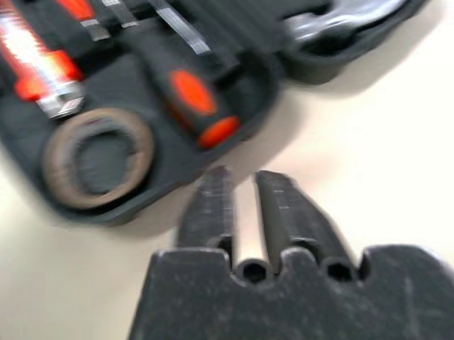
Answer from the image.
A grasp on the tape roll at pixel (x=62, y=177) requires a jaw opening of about 5.8 cm.
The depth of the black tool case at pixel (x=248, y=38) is 16.2 cm.
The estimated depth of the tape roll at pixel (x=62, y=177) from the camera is 13.9 cm.
